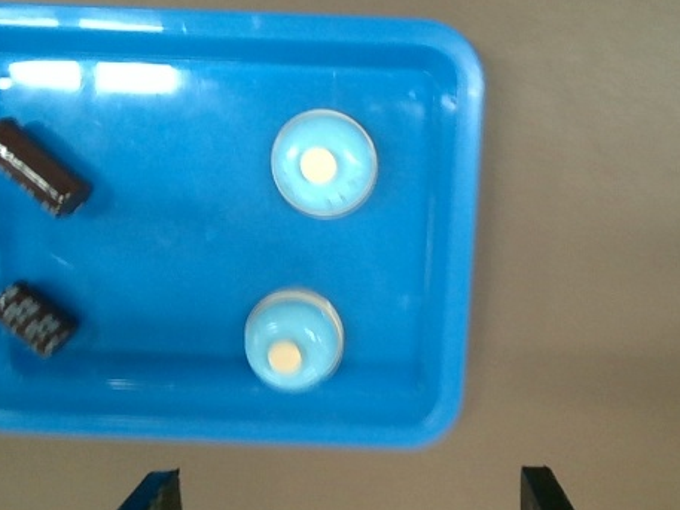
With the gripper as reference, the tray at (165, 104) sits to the left.
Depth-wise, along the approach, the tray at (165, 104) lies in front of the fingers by 0.214 meters.
